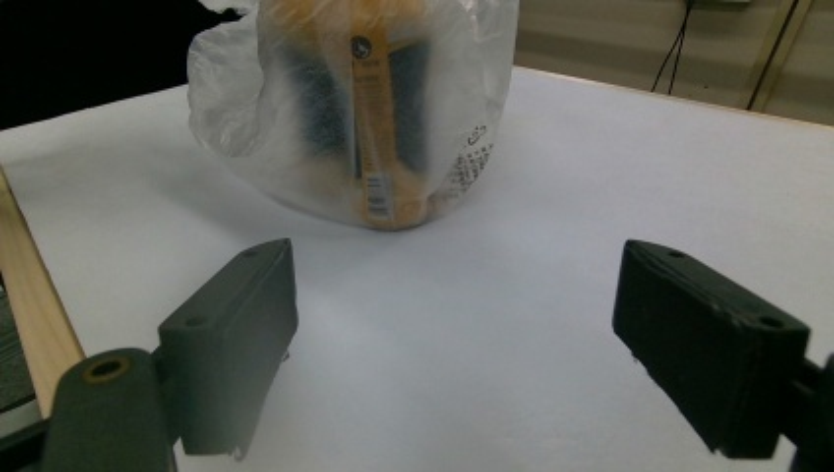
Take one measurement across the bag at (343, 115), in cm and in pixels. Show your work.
True size ≈ 20.7 cm
Edge pixels: (191, 115), (500, 115)
Size in pixels = 500 - 191 = 309 px
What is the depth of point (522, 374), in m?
0.189
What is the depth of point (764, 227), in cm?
26.0
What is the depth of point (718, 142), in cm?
34.8
